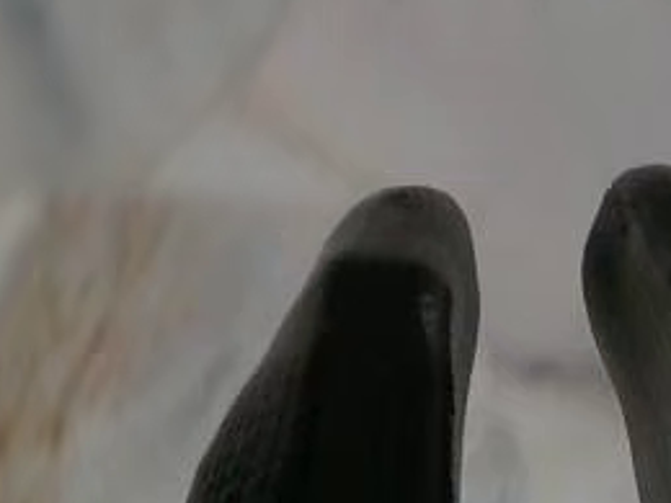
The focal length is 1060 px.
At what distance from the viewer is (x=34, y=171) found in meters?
0.800

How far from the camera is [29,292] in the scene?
794 millimetres

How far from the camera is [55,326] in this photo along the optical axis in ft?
2.575

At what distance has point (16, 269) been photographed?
79.9 cm

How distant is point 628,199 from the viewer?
9.2cm

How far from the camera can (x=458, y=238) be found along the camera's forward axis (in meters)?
0.092

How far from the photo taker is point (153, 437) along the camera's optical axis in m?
0.748

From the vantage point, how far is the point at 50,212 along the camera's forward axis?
0.794 m

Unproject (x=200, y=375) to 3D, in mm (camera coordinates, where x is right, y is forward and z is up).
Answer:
(-89, 739, -83)

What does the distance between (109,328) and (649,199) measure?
70.7 centimetres

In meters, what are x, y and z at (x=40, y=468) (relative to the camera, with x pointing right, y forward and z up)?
(-0.205, 0.783, -0.151)

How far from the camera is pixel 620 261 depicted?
9.0cm

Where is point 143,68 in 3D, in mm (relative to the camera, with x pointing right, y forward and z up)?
(-140, 782, 136)
